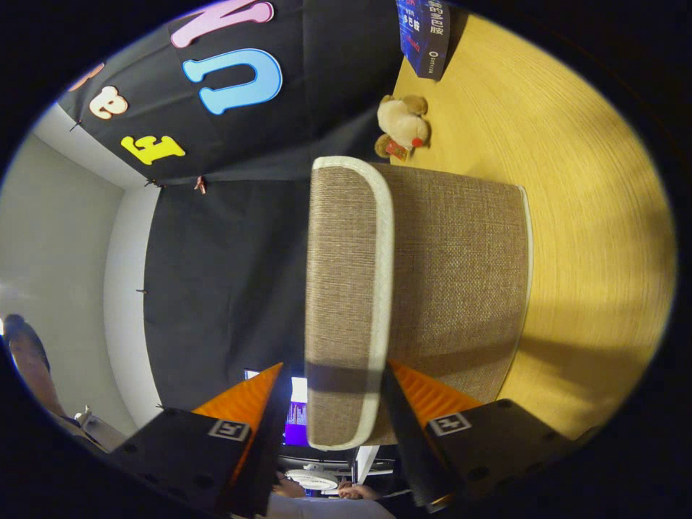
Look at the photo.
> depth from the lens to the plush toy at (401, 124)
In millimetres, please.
353 mm
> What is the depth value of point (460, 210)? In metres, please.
0.141 m
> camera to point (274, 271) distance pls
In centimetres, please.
104.7 cm
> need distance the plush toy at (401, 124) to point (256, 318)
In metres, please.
1.042 m
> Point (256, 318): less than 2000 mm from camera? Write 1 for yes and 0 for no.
1
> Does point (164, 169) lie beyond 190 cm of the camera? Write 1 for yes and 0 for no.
0
